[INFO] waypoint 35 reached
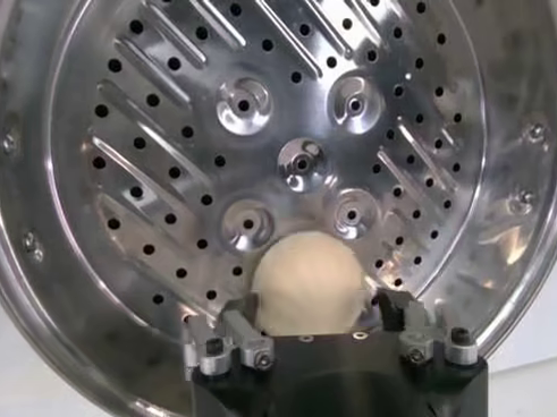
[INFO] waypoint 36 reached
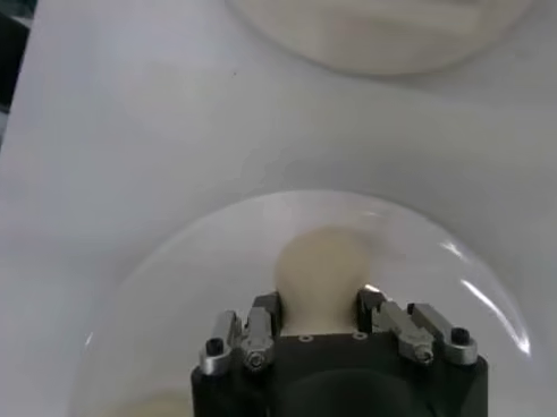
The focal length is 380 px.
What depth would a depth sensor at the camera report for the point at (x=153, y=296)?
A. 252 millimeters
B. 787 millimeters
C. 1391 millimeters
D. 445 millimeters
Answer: A
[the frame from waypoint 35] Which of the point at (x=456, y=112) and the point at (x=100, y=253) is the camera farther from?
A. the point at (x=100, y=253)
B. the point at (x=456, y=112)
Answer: B
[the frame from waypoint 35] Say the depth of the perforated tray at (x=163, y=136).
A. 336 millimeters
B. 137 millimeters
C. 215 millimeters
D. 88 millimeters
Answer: C
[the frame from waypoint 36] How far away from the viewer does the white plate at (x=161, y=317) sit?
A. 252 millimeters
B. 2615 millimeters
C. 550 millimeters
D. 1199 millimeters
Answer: A
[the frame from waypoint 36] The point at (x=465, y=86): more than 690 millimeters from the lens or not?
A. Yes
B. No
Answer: B
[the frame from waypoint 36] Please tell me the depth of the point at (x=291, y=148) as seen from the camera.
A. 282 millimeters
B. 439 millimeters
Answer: A
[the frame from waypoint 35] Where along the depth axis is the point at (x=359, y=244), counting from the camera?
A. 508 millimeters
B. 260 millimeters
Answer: B
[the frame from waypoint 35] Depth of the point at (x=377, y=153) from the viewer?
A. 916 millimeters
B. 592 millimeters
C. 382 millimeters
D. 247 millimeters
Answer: D
